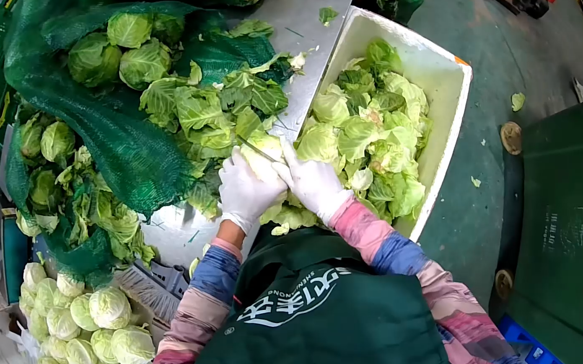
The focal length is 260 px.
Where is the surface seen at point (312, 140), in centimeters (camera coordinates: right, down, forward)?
(4.9, -9.8, 60.1)

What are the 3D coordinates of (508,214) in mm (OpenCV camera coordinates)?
(1449, 207, 1242)

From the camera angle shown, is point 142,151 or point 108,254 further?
point 108,254

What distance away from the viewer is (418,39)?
645 millimetres

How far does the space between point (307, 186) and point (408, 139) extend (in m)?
0.454

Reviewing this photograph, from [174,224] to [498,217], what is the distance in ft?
5.743

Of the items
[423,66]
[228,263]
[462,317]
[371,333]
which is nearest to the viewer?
[371,333]

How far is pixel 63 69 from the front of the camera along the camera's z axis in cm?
38.1

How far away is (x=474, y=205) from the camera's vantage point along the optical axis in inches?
49.07

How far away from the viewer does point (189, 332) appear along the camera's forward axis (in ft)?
0.940

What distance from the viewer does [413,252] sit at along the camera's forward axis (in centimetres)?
33.5

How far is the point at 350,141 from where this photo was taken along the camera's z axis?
2.003 feet

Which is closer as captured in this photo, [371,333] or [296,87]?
[371,333]

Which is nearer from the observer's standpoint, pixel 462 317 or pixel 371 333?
pixel 371 333

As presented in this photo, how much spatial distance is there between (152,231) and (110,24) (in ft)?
1.728

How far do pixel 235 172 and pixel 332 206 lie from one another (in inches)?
6.47

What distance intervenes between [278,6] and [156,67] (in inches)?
14.01

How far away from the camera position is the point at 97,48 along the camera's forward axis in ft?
1.295

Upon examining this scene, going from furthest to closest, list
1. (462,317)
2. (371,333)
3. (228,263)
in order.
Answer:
(228,263) > (462,317) > (371,333)

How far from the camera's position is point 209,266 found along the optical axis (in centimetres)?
34.1

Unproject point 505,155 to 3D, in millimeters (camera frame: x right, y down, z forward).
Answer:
(1402, -174, 1233)

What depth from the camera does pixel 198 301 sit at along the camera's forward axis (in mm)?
317

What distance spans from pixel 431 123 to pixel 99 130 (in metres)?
0.993
